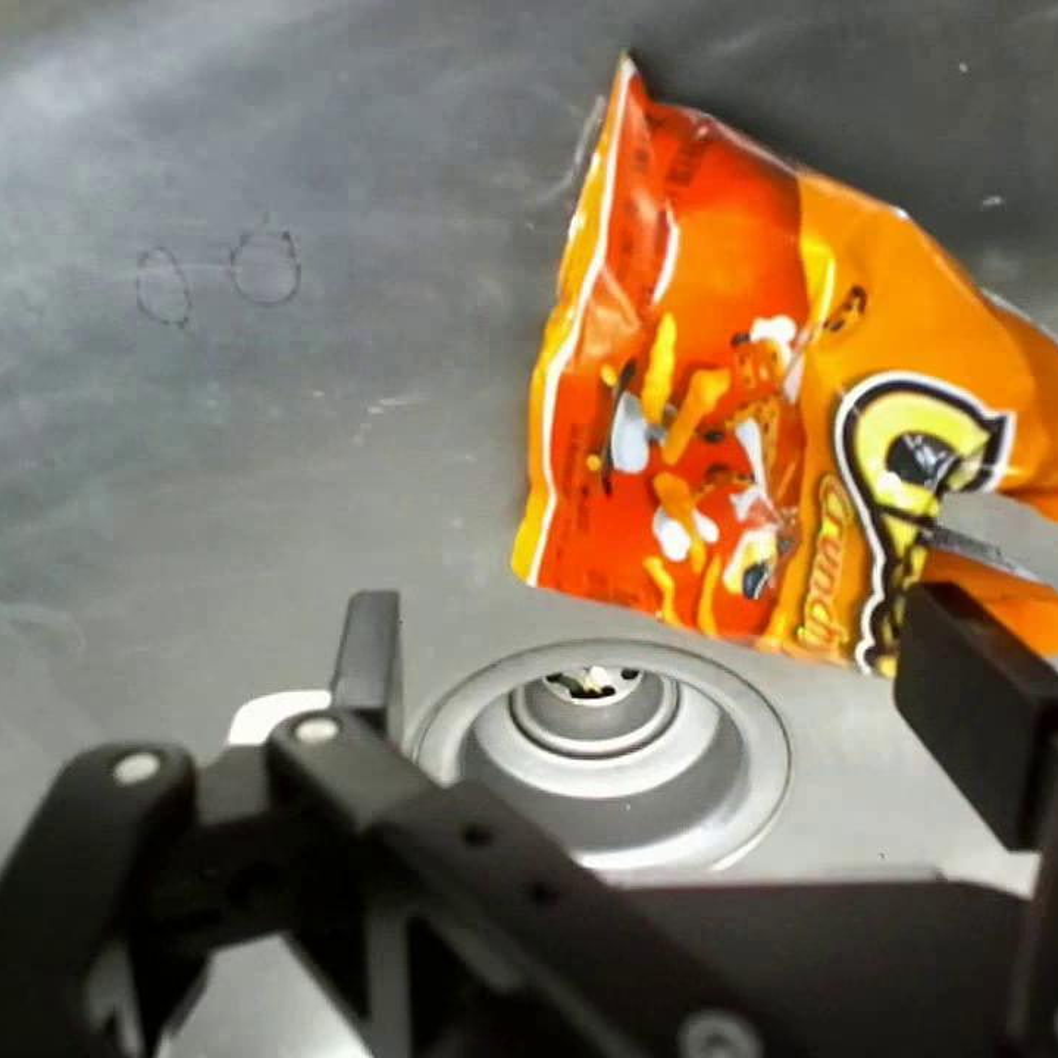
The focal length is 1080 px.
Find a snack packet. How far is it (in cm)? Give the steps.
Pixel: (791, 384)
Edges: (775, 650), (900, 210)
Size in pixels = sqrt((900 - 775)^2 + (650 - 210)^2) = 457 px
Actual size: about 7.6 cm
Depth = focal length * actual size / size in pixels = 1080 * 7.6 / 457 = 18.0 cm
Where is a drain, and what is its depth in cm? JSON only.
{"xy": [614, 732], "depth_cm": 35.8}
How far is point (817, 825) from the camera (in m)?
0.34
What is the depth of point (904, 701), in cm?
16.2
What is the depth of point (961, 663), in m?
0.14
